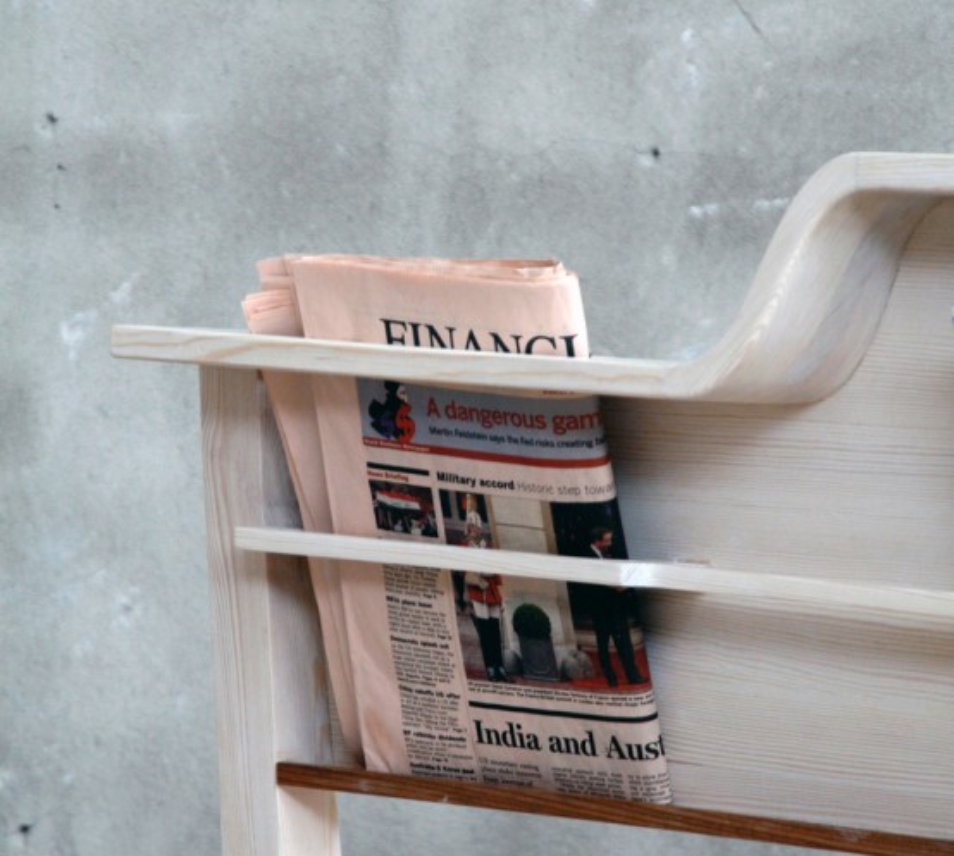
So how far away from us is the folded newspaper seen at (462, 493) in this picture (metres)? 1.41
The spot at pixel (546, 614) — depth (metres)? 1.41
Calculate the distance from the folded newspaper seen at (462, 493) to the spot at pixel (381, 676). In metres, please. 0.14
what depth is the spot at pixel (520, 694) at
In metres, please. 1.43
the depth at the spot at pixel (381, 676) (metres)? 1.48
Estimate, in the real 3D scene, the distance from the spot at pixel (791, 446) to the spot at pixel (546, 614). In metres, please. 0.17
